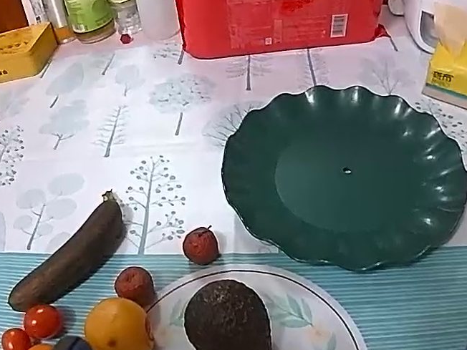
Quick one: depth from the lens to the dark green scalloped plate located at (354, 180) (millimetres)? 422 millimetres
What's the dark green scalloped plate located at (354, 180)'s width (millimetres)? 237 millimetres
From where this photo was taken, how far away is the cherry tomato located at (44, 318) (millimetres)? 314 millimetres
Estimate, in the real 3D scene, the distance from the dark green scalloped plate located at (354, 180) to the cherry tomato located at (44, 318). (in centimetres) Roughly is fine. 31 centimetres
